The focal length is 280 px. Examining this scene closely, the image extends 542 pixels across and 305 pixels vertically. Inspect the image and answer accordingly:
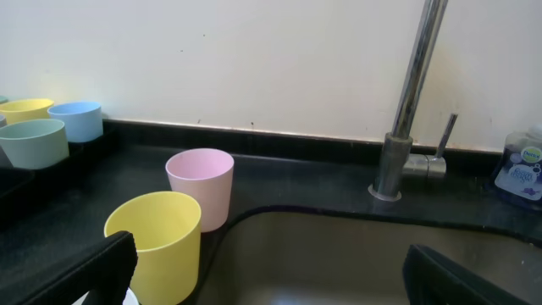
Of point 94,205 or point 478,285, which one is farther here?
point 94,205

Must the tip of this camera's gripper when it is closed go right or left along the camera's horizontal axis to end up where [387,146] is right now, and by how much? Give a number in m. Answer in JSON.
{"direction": "right", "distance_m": 0.159}

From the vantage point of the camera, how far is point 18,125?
38.7 centimetres

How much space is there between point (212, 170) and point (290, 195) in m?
0.118

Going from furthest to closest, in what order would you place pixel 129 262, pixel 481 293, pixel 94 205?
pixel 94 205 > pixel 129 262 > pixel 481 293

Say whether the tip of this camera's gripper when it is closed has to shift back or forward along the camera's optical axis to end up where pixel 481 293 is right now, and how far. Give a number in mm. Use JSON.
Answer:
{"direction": "back", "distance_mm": 32}

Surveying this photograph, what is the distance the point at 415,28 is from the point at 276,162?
0.298m

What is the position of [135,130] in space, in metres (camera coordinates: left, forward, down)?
(0.247, 0.507, -0.045)

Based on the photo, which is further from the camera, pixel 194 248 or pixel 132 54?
pixel 132 54

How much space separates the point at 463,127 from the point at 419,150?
0.281 feet

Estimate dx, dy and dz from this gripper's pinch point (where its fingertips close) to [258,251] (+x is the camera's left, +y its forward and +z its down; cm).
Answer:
(1.3, 22.3, 7.6)

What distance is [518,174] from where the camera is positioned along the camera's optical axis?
0.380 meters

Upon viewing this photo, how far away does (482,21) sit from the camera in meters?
0.400

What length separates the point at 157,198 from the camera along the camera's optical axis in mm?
257

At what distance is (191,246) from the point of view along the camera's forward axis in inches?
8.73

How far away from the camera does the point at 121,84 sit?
1.647 feet

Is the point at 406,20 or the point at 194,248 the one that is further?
the point at 406,20

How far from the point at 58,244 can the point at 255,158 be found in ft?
0.960

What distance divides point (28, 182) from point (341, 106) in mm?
459

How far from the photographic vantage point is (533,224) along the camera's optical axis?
0.358m

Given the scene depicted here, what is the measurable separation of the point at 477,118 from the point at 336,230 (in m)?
0.316

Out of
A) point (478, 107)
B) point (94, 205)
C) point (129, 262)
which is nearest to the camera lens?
point (129, 262)

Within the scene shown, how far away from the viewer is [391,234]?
35.9 centimetres

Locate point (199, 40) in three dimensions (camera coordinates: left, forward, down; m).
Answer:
(0.116, 0.457, -0.190)

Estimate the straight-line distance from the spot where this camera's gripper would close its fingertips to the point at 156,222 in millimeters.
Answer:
196

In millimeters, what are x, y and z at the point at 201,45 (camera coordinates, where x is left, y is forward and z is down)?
(112, 460, -183)

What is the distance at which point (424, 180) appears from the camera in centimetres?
42.6
